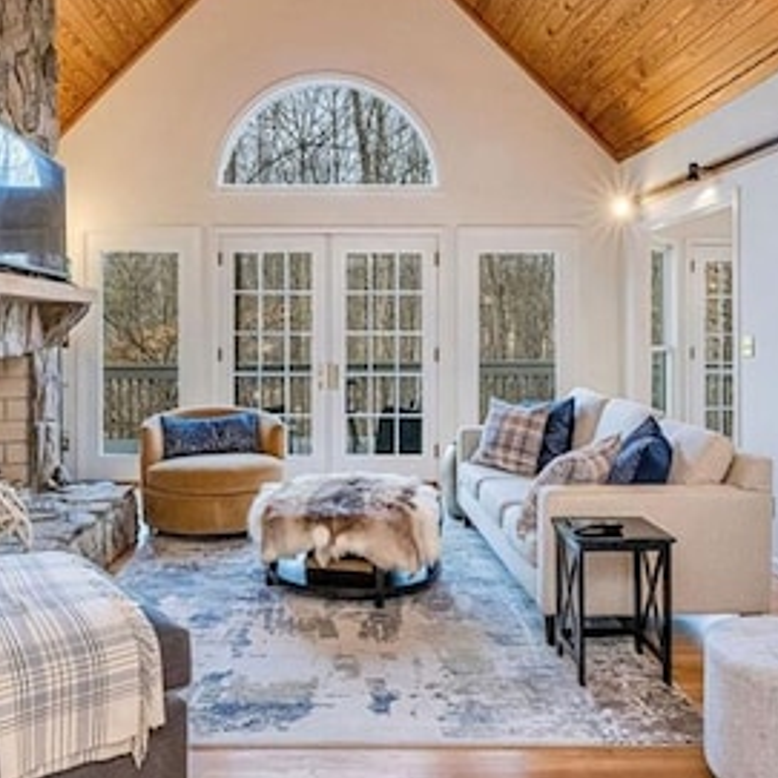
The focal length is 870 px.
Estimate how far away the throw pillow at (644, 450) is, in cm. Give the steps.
Opposite edges: (649, 414), (649, 484)
Real size ≈ 28.6 cm
Size in pixels = 484 - 414 = 70 px
Depth = focal length * real size / size in pixels = 870 * 28.6 / 70 = 355.5 cm
